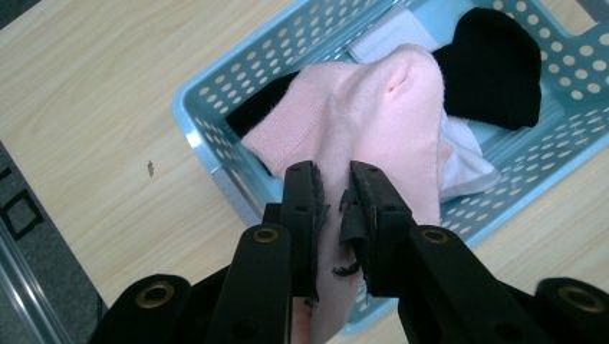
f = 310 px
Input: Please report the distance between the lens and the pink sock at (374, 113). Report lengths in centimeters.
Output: 12.1 centimeters
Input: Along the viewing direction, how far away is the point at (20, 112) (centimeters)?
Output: 31.8 centimeters
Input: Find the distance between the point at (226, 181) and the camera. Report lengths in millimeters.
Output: 218 millimeters
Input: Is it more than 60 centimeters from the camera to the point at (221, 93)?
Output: no
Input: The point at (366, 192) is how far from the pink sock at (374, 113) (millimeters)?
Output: 45 millimeters
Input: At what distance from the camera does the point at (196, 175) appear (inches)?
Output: 12.0 inches
